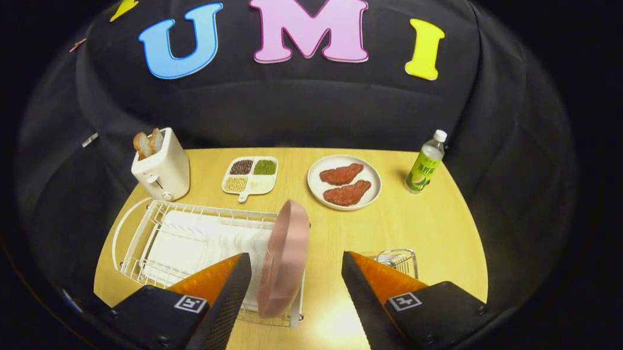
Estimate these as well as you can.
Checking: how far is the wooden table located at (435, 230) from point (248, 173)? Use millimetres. 564 millimetres
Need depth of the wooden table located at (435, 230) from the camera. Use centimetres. 41 centimetres
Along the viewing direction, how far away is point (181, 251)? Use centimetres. 35 centimetres
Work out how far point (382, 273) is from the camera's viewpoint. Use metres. 0.10 metres
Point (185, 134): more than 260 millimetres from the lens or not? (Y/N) Y
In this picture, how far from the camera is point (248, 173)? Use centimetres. 56 centimetres
